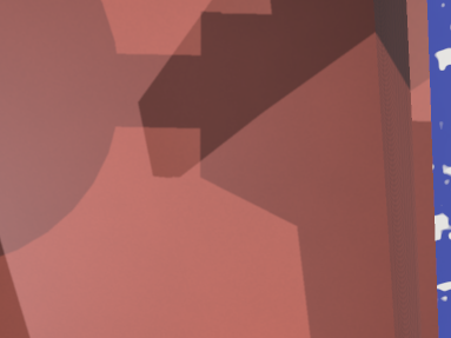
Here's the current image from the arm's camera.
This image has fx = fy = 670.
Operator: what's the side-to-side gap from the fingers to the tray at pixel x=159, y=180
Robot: Approximately 1.2 cm to the left.
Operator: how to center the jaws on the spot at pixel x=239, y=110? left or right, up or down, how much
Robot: The move is 0.5 cm to the right and 3.6 cm up.
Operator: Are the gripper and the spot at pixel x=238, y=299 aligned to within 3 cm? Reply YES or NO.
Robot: YES
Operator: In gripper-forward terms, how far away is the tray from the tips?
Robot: 3.4 cm.
